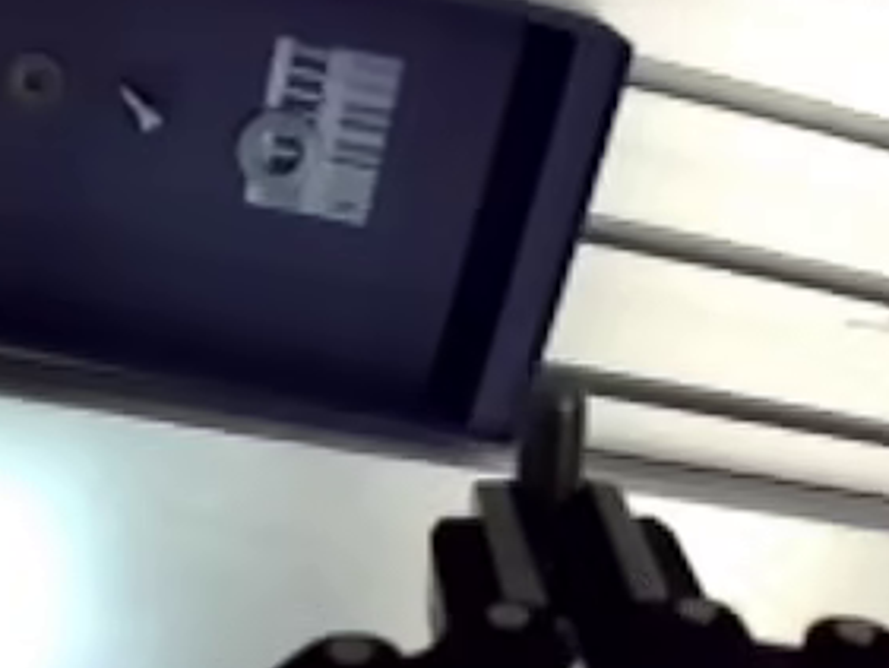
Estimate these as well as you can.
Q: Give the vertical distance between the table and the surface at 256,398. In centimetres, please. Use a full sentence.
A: Measured up from the table, the surface at 256,398 is at 0.0 centimetres.
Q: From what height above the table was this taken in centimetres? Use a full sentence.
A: The lens's height over the table is 34.6 centimetres.
